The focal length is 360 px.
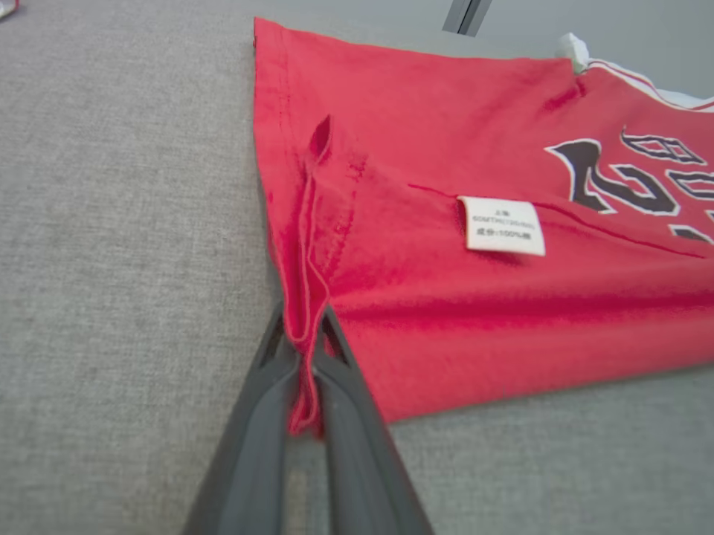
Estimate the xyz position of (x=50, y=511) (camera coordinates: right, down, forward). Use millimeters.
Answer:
(-71, 57, 72)

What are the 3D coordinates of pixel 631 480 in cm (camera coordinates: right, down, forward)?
(8.7, 6.8, 11.9)

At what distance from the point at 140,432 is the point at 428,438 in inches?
3.14

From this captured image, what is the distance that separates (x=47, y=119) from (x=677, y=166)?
331 millimetres

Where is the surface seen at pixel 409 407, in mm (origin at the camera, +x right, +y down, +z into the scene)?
(15, 41, 107)

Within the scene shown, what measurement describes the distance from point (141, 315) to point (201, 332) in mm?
19

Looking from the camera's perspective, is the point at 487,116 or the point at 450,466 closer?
the point at 450,466

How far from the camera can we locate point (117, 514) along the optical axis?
0.08 m

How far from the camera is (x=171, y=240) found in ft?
0.39

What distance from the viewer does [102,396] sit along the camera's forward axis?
0.287ft

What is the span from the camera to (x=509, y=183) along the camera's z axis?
0.578 ft

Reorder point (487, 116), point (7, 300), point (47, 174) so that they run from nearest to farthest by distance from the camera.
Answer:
point (7, 300) < point (47, 174) < point (487, 116)

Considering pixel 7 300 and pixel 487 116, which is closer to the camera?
pixel 7 300

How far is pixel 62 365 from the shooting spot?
0.09 meters

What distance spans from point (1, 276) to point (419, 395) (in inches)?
5.19

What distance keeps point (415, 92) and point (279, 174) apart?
11.5 cm

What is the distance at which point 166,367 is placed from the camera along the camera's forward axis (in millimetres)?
96

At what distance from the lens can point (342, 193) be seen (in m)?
0.13

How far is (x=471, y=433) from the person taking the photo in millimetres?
112

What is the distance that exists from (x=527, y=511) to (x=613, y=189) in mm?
164

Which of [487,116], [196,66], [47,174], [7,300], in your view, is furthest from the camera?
[487,116]

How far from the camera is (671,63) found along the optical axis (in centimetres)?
74.2
